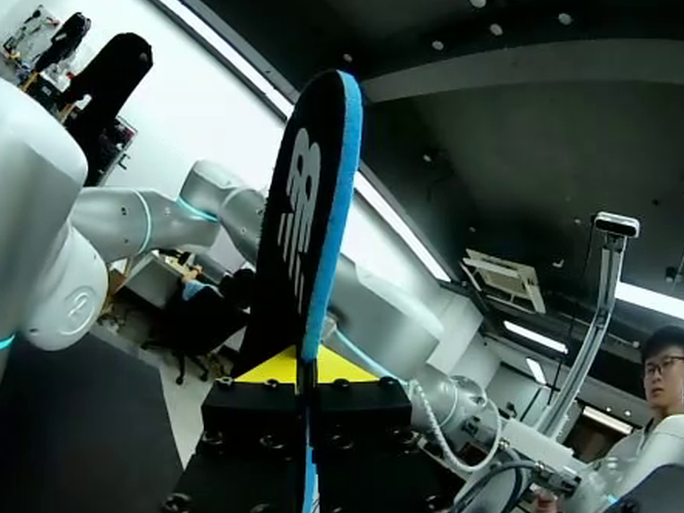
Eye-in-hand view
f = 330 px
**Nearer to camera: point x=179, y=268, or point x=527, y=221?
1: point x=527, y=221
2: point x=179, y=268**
2

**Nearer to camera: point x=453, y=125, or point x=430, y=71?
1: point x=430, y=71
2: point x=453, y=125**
1

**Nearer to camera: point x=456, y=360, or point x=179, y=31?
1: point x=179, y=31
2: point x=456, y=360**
1

